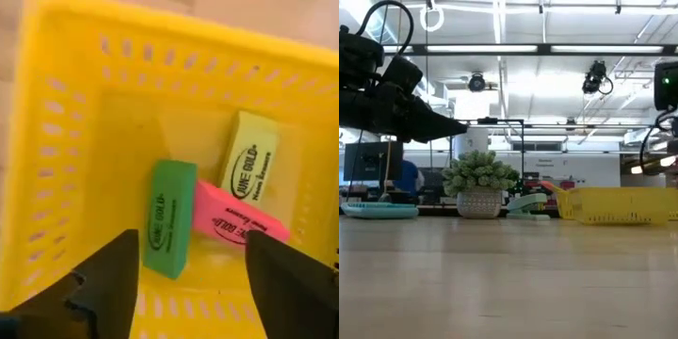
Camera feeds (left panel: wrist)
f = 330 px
**Please, the length of the green eraser at (168, 217)?**
1.9 inches.

**Can you estimate how far the pink eraser at (231, 223) is from the yellow eraser at (248, 161)?**
1.2 inches.

